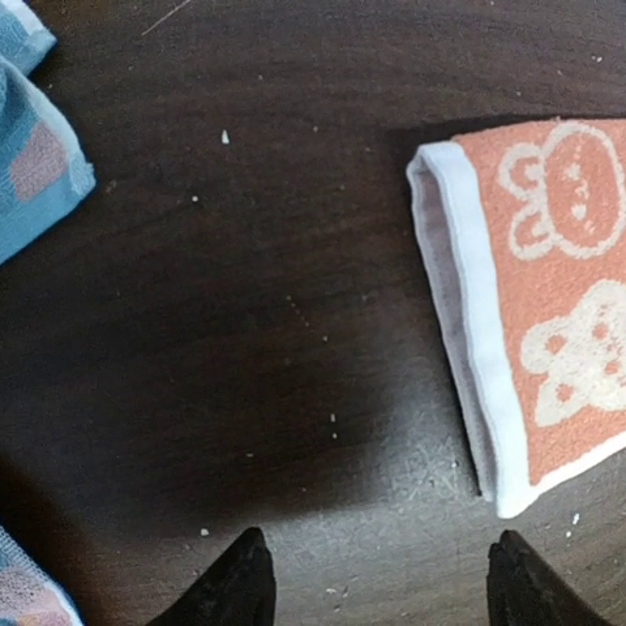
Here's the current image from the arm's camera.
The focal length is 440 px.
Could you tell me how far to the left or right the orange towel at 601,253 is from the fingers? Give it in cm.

Right by 8.2 cm

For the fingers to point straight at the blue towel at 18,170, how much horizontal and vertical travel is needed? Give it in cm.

Left by 11.3 cm, up by 9.0 cm

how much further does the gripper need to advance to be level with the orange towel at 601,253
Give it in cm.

Around 8.3 cm

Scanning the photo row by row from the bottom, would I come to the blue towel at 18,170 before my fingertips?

No

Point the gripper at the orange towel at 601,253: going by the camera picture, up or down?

Up

